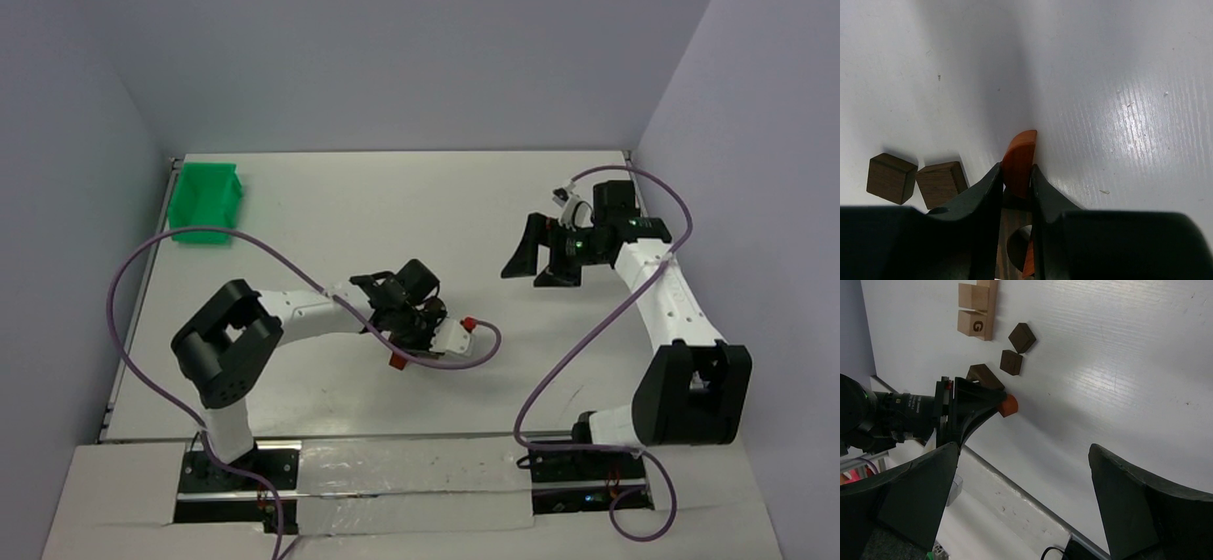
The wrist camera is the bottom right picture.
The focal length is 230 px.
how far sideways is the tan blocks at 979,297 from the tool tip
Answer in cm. left 6.9
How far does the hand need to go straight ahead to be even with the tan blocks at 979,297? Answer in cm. 24.7
